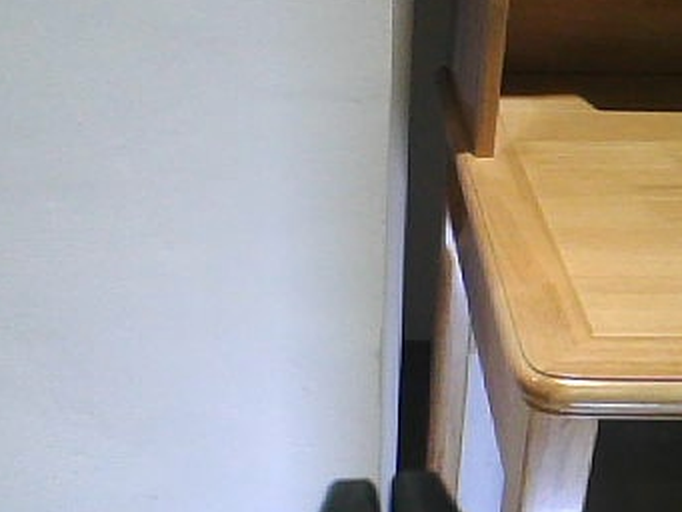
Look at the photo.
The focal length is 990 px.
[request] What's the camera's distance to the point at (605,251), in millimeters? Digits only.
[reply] 612
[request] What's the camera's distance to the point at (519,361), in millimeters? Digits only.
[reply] 513
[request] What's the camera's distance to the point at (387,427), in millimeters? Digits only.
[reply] 868
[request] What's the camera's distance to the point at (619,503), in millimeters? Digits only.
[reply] 1462
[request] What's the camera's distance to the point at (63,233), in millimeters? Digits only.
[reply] 769
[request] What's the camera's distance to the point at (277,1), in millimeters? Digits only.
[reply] 685
